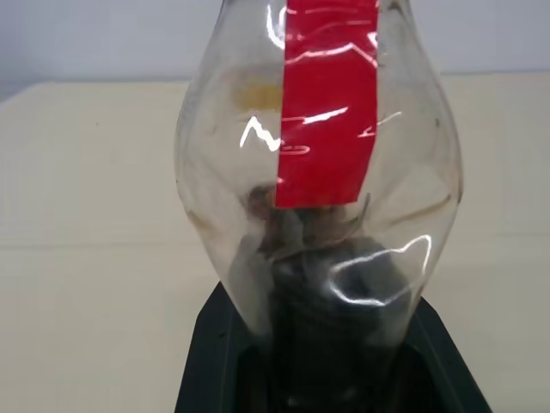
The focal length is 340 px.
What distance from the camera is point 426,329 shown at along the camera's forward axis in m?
0.07

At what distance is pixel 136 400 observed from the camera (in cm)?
12.1

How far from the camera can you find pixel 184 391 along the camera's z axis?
55mm

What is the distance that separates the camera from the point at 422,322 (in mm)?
69

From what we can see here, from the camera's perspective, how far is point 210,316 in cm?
6.7

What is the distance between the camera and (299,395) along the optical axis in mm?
64

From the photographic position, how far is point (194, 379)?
0.184ft

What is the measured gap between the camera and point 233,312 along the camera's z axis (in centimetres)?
6.8

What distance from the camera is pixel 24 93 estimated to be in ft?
1.47
